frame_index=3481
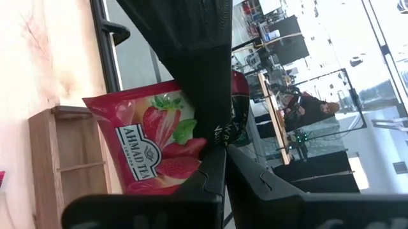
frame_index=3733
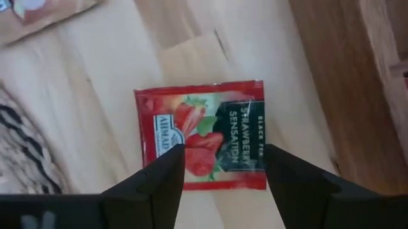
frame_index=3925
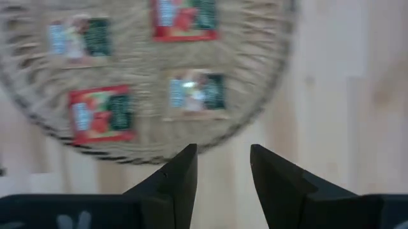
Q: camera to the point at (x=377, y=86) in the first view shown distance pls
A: 2.95 meters
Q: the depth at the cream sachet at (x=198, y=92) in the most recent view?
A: 0.25 meters
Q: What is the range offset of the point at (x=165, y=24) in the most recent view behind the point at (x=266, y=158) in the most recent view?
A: 0.16 meters
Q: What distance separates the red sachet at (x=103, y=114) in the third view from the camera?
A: 0.25 meters
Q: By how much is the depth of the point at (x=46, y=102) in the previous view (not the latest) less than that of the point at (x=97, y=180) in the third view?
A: 0.14 meters
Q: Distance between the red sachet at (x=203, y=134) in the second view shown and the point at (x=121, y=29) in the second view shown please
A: 0.08 meters
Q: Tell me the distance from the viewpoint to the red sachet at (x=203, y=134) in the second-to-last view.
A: 0.12 meters
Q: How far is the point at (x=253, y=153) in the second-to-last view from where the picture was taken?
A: 0.12 meters
